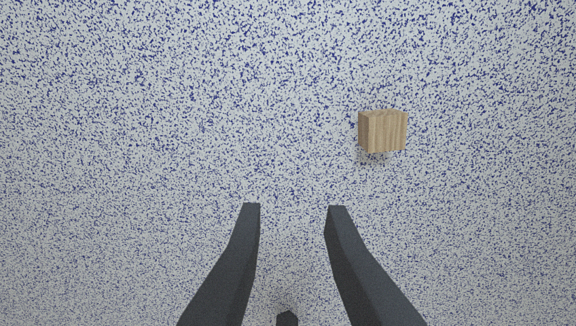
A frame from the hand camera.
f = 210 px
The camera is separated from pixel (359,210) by 27.0 centimetres.
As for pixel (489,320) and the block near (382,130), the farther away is pixel (489,320).
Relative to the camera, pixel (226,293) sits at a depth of 6.8 centimetres.
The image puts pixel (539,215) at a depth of 26.6 centimetres.
